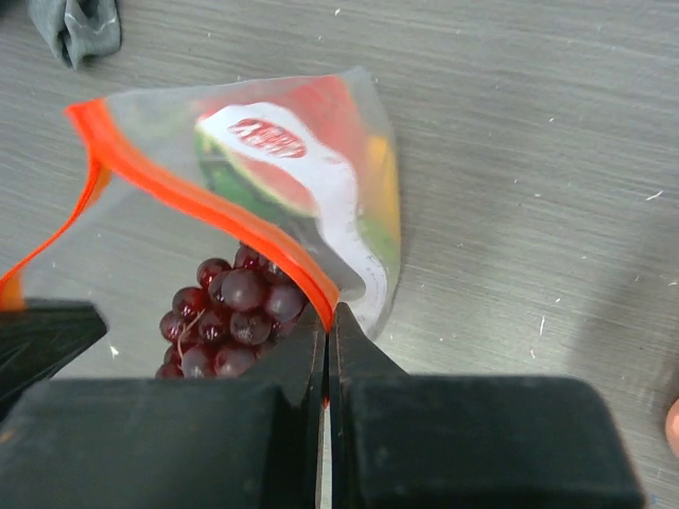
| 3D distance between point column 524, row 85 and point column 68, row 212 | 48 centimeters |
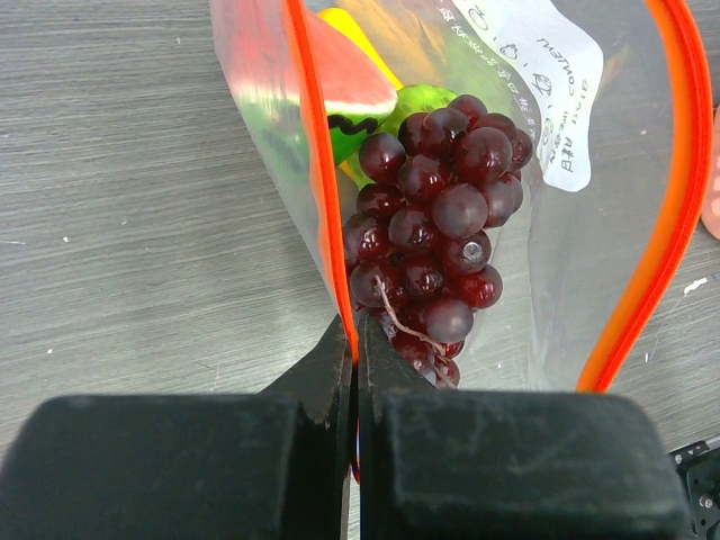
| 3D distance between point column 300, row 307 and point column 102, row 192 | 15 centimeters |
